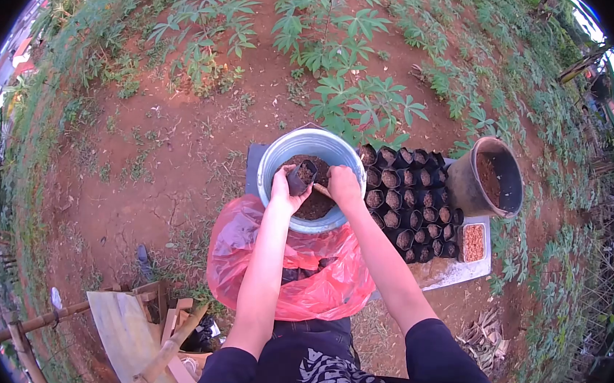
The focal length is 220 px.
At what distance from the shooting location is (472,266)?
700 millimetres

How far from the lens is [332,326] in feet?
1.87

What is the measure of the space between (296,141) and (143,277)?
1.50 meters

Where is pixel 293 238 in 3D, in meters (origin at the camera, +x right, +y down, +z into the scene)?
(-0.035, 0.120, 0.559)

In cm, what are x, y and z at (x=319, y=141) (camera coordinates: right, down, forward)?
(3.3, -13.2, 57.5)

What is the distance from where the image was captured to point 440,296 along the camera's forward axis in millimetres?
1446

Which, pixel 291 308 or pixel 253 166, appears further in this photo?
pixel 253 166

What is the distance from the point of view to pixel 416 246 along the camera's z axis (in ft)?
2.05

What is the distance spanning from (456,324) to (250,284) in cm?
215.0

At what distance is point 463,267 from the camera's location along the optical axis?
69.3 cm

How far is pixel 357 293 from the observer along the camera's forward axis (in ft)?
1.83

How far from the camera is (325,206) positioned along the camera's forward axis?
621 mm

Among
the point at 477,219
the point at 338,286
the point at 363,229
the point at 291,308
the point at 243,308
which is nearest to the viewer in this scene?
the point at 243,308

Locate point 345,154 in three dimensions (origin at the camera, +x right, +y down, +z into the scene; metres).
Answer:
(0.102, -0.097, 0.575)

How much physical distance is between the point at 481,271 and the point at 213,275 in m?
1.01

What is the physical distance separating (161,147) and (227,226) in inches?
55.57

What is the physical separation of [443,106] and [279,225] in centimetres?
202.3

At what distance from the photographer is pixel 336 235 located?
1.890 ft

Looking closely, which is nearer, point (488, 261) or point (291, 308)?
point (291, 308)

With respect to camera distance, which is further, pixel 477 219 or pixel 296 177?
pixel 477 219

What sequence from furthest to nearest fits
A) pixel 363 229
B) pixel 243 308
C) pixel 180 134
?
pixel 180 134
pixel 363 229
pixel 243 308

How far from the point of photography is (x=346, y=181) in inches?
20.11

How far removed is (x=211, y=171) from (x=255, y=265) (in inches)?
48.09
